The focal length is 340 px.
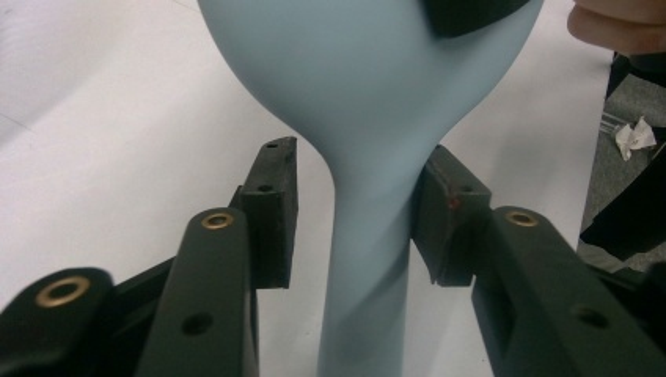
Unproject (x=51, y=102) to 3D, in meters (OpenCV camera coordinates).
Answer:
(-0.155, -0.047, 0.185)

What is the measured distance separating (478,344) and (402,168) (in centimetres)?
10.6

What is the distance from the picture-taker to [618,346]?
48 millimetres

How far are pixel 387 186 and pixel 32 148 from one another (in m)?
0.188

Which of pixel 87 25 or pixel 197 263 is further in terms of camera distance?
pixel 87 25

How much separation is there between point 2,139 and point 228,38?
181 mm

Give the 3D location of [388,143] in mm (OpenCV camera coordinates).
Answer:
(13, -11, 82)

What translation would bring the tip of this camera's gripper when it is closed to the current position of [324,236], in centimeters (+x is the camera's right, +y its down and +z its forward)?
(-0.9, 2.8, 5.7)

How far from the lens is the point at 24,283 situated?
0.144 m

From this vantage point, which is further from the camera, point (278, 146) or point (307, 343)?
point (307, 343)

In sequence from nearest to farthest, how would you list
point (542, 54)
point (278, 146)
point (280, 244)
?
point (280, 244) → point (278, 146) → point (542, 54)

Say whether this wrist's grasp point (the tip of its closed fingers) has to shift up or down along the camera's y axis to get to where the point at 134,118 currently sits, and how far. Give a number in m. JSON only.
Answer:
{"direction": "up", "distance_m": 0.034}

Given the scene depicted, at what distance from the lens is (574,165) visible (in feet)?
0.646

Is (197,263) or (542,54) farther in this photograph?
(542,54)

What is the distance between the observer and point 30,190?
16.2 cm

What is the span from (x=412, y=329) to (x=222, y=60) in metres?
0.185

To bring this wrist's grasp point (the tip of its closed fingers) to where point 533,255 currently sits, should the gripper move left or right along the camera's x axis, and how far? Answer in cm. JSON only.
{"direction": "right", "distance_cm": 3.4}

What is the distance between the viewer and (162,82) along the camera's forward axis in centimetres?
19.8

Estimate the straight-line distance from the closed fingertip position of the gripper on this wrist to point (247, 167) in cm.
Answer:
8.7

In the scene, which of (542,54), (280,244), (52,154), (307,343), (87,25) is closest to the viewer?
(280,244)

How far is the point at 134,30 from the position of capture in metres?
0.215

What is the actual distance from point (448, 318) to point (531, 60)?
188mm

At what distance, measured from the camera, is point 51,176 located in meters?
0.166

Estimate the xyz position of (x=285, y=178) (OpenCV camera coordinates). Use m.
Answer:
(-0.013, -0.003, 0.090)

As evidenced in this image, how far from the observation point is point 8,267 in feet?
0.479

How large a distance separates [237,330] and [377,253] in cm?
5.0

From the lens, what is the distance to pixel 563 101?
0.219 m
